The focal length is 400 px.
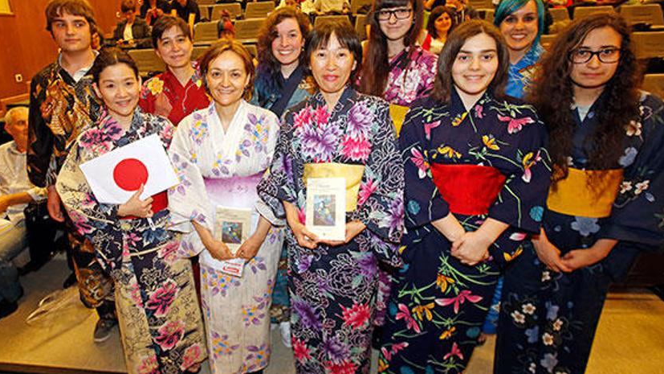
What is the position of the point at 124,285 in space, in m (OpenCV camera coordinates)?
(-1.02, 0.48, 1.98)

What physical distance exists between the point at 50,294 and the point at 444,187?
321cm

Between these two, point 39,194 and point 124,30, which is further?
point 124,30

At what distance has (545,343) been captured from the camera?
6.22 ft

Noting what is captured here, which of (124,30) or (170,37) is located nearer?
(170,37)

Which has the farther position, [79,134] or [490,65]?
[79,134]

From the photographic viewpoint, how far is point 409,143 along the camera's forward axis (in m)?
1.69

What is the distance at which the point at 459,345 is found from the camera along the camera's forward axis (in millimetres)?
1813

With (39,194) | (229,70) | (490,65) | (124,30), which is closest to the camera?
(490,65)

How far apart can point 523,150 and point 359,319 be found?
1022mm

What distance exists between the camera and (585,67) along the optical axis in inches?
63.7

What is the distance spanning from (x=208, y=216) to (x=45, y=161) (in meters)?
1.32

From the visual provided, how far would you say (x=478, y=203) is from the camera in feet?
5.37

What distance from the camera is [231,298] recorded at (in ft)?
6.60

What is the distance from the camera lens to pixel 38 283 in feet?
11.0

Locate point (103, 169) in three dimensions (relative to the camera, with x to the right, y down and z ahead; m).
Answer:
(-1.07, -0.08, 1.87)

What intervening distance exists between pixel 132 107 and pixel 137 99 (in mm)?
59

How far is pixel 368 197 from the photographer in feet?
5.64

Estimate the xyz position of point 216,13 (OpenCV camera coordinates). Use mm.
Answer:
(-2522, -3788, 8697)

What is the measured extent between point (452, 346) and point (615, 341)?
1449 mm

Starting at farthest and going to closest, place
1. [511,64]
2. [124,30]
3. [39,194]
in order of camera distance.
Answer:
[124,30], [39,194], [511,64]

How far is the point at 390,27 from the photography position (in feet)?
6.55

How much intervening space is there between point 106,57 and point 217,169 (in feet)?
2.42
